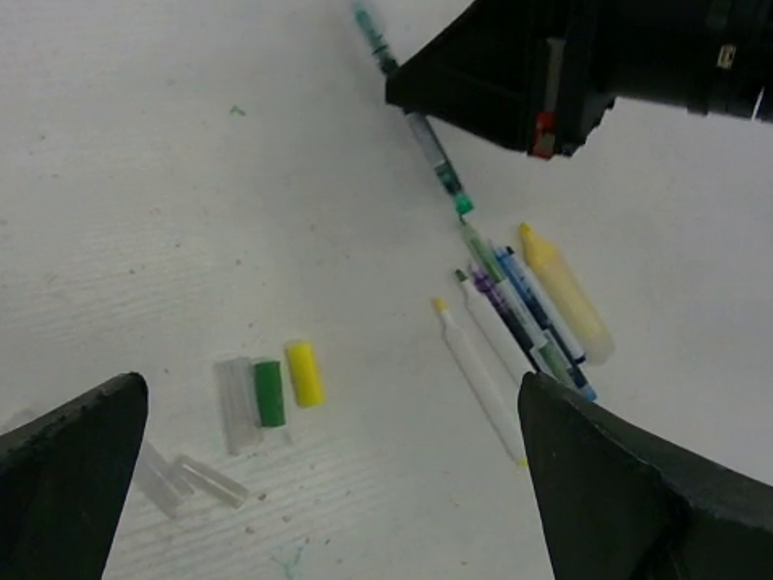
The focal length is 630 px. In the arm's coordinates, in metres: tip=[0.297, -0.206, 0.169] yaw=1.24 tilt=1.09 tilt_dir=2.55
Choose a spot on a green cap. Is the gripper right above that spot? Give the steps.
Green cap: at (269, 391)
Spot straight below the gripper: (195, 389)
Gap right in the picture ≈ 0.034 m
Gap up in the picture ≈ 0.000 m
Picture right, in the arm's axes = (cos(yaw), sin(yaw)) = (cos(1.24), sin(1.24)) = (0.325, 0.946)
Picture up, in the arm's axes = (-sin(yaw), cos(yaw)) = (-0.946, 0.325)
Move = gap right × picture right + gap up × picture up = 0.034 × (0.325, 0.946) + 0.000 × (-0.946, 0.325) = (0.011, 0.032) m
New position = tip + move = (0.297, -0.206) + (0.011, 0.032) = (0.308, -0.174) m
Length of the move = √(0.011² + 0.032²) = 0.034 m
Lined up (within 0.02 m)? 0.034 ≥ 0.02, so no
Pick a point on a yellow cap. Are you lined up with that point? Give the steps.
Yellow cap: at (306, 372)
Spot straight below the gripper: (195, 389)
Gap right in the picture ≈ 0.052 m
Gap up in the picture ≈ 0.009 m
Picture right, in the arm's axes = (cos(yaw), sin(yaw)) = (cos(1.24), sin(1.24)) = (0.325, 0.946)
Picture up, in the arm's axes = (-sin(yaw), cos(yaw)) = (-0.946, 0.325)
Move = gap right × picture right + gap up × picture up = 0.052 × (0.325, 0.946) + 0.009 × (-0.946, 0.325) = (0.008, 0.052) m
New position = tip + move = (0.297, -0.206) + (0.008, 0.052) = (0.305, -0.154) m
Length of the move = √(0.008² + 0.052²) = 0.053 m
Lined up (within 0.02 m)? 0.053 ≥ 0.02, so no
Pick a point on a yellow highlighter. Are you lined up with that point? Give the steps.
Yellow highlighter: at (563, 290)
Spot straight below the gripper: (195, 389)
Gap right in the picture ≈ 0.220 m
Gap up in the picture ≈ 0.064 m
Picture right, in the arm's axes = (cos(yaw), sin(yaw)) = (cos(1.24), sin(1.24)) = (0.325, 0.946)
Picture up, in the arm's axes = (-sin(yaw), cos(yaw)) = (-0.946, 0.325)
Move = gap right × picture right + gap up × picture up = 0.220 × (0.325, 0.946) + 0.064 × (-0.946, 0.325) = (0.011, 0.229) m
New position = tip + move = (0.297, -0.206) + (0.011, 0.229) = (0.308, 0.023) m
Length of the move = √(0.011² + 0.229²) = 0.229 m
Lined up (within 0.02 m)? 0.229 ≥ 0.02, so no
